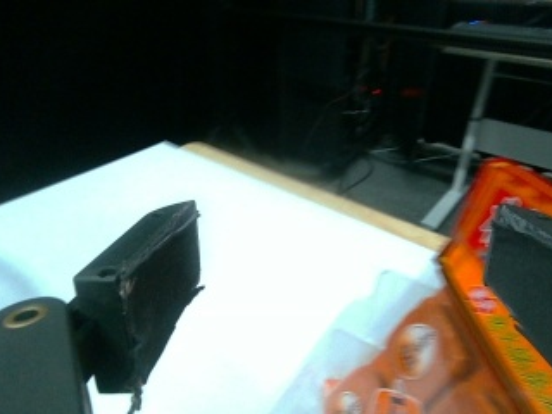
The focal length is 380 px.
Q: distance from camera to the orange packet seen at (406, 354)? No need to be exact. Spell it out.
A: Two hundred thirty-seven millimetres
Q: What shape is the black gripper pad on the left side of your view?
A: Roughly a rectangular block
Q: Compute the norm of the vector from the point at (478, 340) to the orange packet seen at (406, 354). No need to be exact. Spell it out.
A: Fifty-three millimetres
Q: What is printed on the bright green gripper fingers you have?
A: The gripper fingers are black, not green.
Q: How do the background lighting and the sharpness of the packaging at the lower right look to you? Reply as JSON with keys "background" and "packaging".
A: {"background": "dark", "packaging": "blurry"}
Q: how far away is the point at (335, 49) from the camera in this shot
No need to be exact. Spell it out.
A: One thousand four hundred ninety-seven millimetres
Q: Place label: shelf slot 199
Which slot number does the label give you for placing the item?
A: Slot 199
